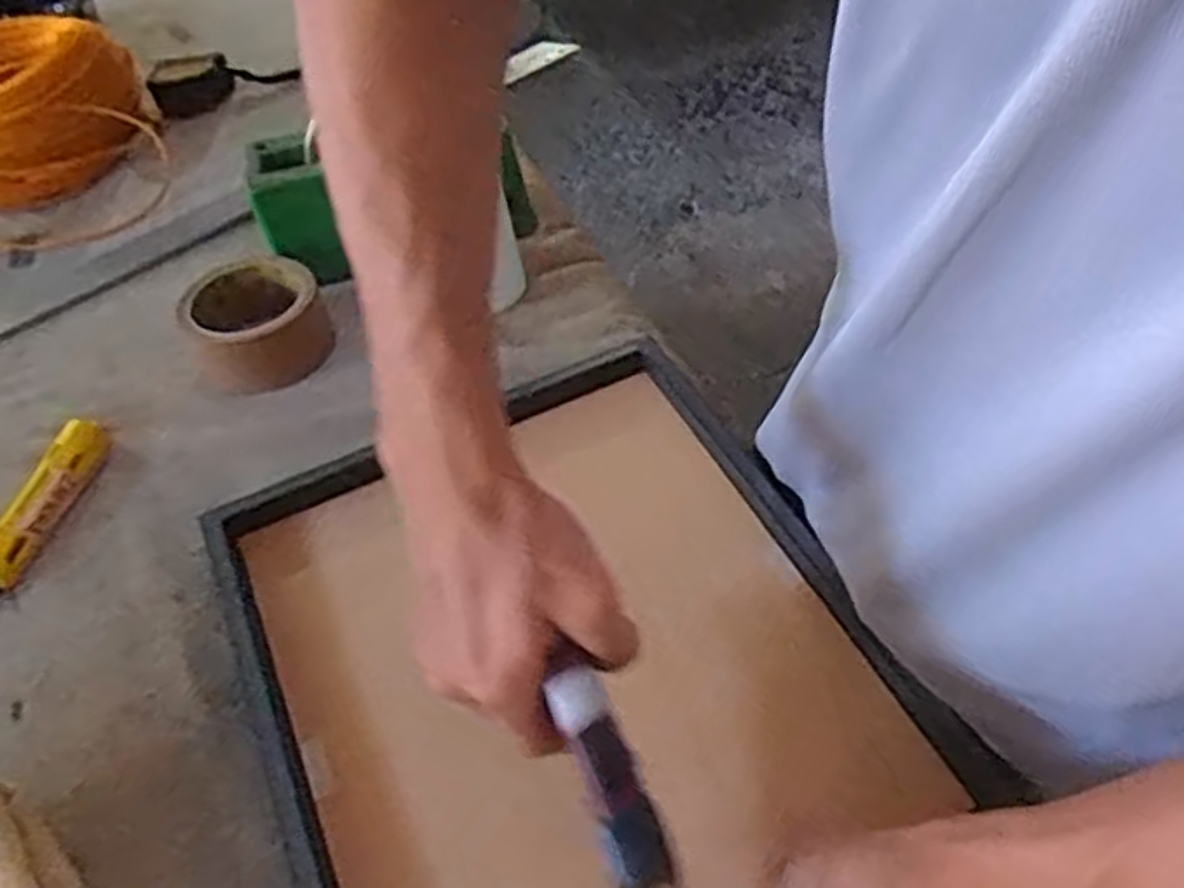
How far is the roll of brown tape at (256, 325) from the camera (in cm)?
70.7
